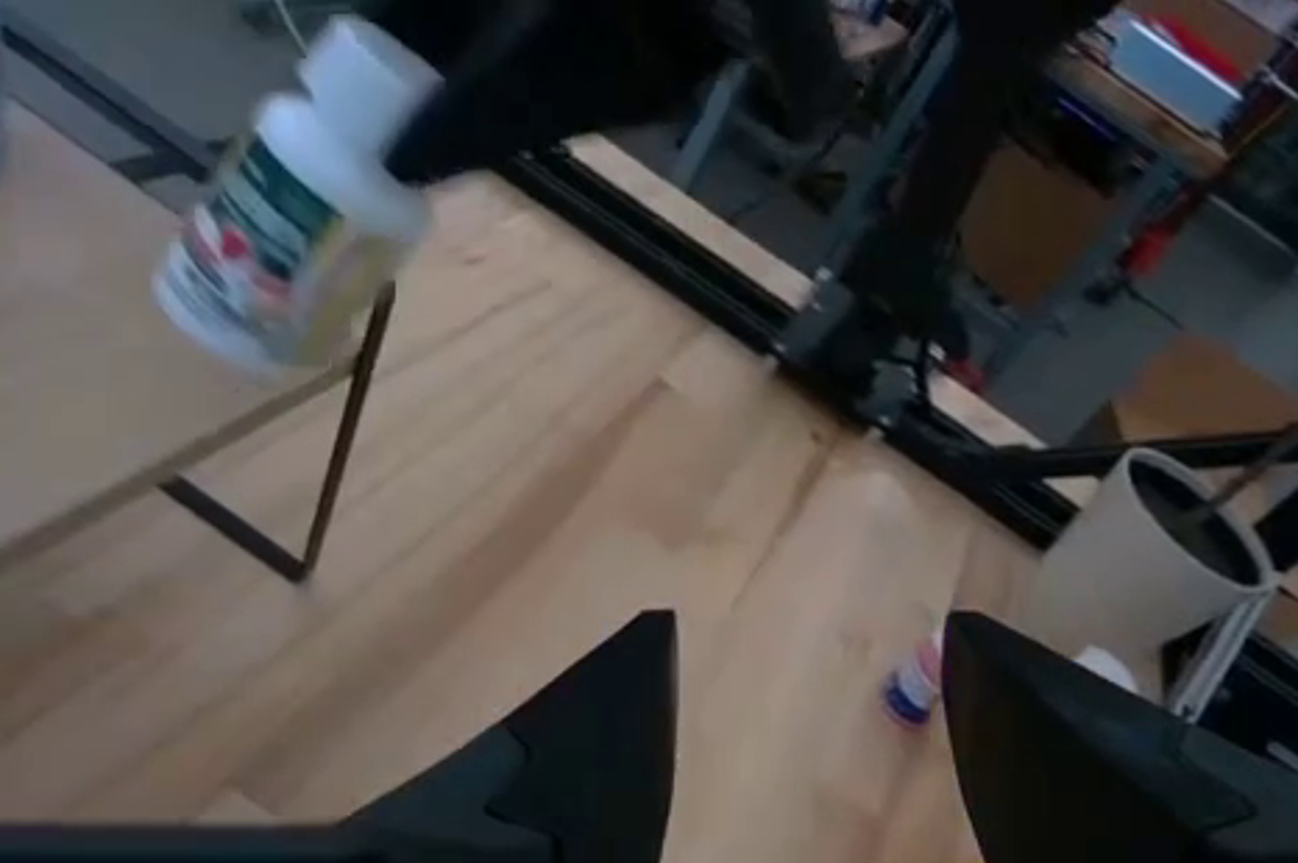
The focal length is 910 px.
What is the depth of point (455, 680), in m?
0.440
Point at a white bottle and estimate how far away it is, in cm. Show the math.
Pixel: (305, 226)
Endpoints: (219, 355), (417, 58)
Size in pixels = sqrt((417 - 219)^2 + (355 - 58)^2) = 357 px
Actual size ≈ 9.9 cm
Distance = focal length * actual size / size in pixels = 910 * 9.9 / 357 = 25.2 cm
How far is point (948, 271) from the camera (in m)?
0.698
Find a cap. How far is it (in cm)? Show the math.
Pixel: (369, 76)
Endpoints: (312, 42), (407, 119)
Size in pixels = sqrt((407 - 312)^2 + (119 - 42)^2) = 122 px
Actual size ≈ 3.0 cm
Distance = focal length * actual size / size in pixels = 910 * 3.0 / 122 = 22.4 cm
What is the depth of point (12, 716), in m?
0.340
